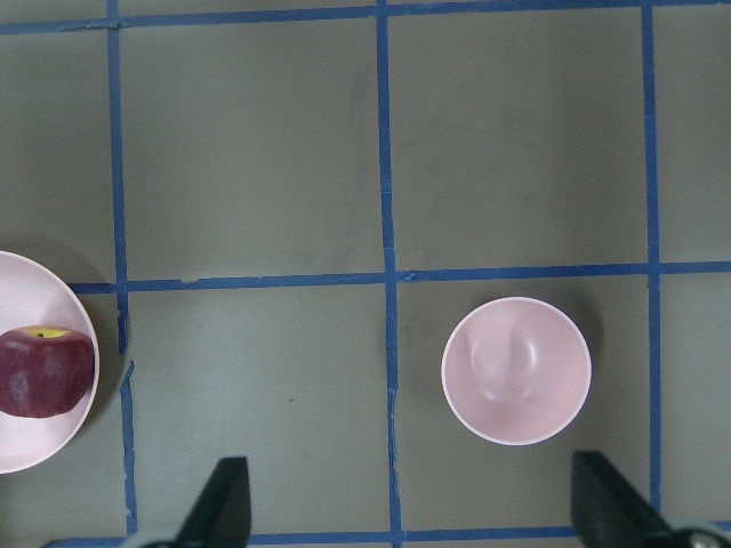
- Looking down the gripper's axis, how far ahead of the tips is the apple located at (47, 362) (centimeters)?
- 24.3cm
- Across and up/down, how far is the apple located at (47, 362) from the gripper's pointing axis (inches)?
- Left 10.3in, down 1.4in
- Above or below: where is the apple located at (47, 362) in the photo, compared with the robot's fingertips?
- Above
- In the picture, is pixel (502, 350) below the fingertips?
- No
